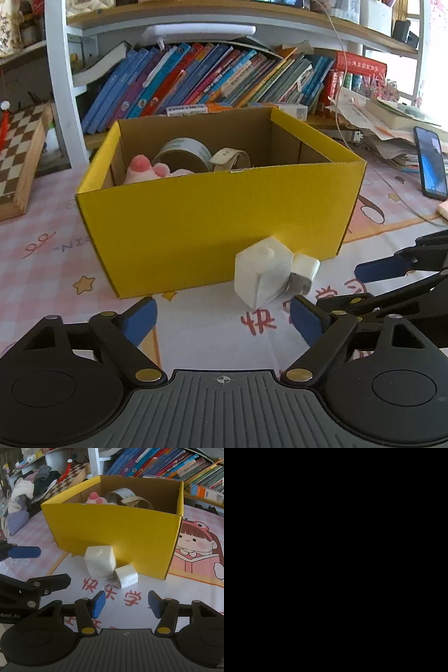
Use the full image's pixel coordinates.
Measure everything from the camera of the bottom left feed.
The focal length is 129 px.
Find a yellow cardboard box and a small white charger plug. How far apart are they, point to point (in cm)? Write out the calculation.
Yellow cardboard box: at (112, 529), depth ≈ 16.5 cm
Small white charger plug: at (126, 575), depth ≈ 18.6 cm
Gap across the image ≈ 6.5 cm
Depth gap = 18.6 − 16.5 = 2.1 cm
Straight-line distance = √(gap across the image² + depth gap²) = √(6.5² + 2.1²) = 6.8 cm
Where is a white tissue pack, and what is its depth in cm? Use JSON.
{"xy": [100, 560], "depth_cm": 17.8}
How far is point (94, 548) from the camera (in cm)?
18.8
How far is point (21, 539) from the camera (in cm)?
32.8
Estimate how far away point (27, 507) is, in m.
0.42
